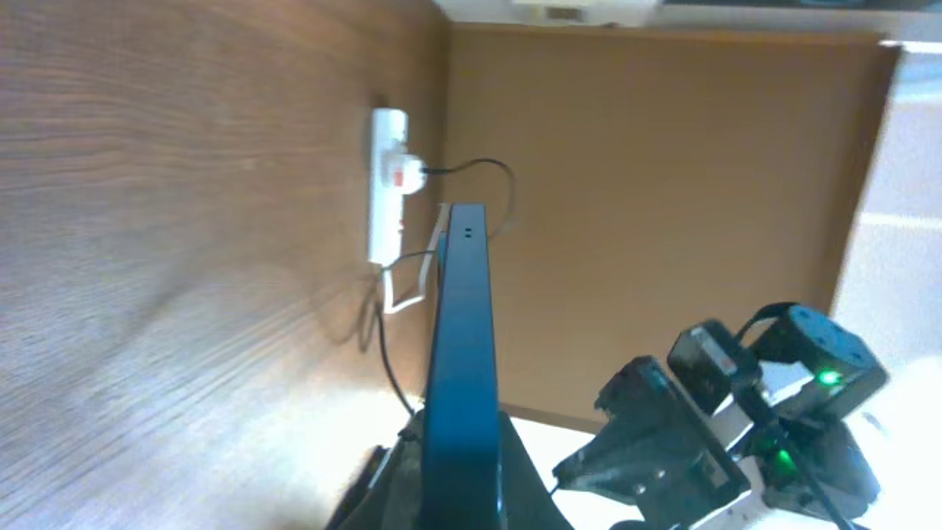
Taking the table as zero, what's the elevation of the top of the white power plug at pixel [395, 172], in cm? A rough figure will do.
about 6 cm

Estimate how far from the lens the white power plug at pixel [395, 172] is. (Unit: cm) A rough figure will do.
about 61 cm

